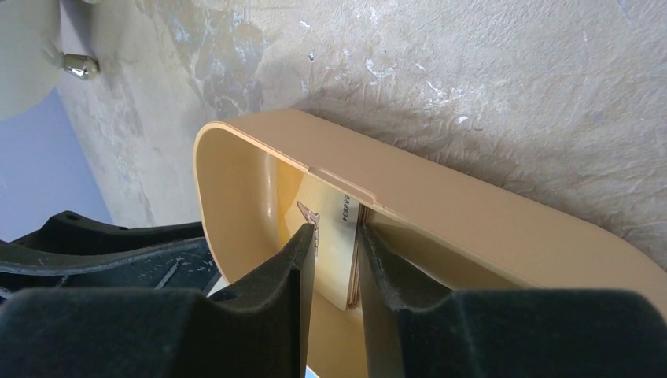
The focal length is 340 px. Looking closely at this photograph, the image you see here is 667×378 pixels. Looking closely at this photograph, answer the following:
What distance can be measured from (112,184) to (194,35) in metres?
0.423

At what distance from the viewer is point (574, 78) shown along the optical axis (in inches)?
3.40

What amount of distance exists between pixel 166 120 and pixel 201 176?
15.4 cm

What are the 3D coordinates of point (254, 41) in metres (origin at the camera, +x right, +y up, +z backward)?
(-0.043, 0.076, -0.169)

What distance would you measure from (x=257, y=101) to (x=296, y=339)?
0.442ft

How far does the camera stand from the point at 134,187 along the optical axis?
0.439 meters

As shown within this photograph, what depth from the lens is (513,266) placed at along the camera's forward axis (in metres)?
0.076

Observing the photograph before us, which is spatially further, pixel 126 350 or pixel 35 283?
pixel 35 283

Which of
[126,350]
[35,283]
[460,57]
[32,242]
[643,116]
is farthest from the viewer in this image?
[32,242]

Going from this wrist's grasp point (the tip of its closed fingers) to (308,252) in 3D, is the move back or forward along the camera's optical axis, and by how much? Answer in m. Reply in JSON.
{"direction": "back", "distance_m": 0.033}

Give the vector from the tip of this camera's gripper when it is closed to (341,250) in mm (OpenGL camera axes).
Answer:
(2, -11, -10)

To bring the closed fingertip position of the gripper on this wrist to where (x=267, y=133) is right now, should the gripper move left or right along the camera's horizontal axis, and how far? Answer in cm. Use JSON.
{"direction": "left", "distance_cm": 2.6}

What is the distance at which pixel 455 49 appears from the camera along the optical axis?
0.104 meters

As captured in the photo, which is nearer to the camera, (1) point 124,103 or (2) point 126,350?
(2) point 126,350

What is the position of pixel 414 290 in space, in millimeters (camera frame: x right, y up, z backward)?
(17, -22, -77)

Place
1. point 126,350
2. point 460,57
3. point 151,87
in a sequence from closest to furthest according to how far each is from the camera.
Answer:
1. point 126,350
2. point 460,57
3. point 151,87

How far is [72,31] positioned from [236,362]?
0.492m

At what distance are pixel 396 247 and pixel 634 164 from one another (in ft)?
0.256

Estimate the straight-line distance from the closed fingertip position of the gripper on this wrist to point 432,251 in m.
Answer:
0.043

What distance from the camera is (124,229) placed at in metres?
0.232

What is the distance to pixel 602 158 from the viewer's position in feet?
0.289

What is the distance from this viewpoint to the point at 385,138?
134 millimetres

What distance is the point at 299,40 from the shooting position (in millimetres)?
148

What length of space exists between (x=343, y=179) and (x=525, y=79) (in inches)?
2.29

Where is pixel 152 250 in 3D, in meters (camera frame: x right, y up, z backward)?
(-0.103, -0.030, -0.186)

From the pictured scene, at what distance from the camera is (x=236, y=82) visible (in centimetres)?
19.2
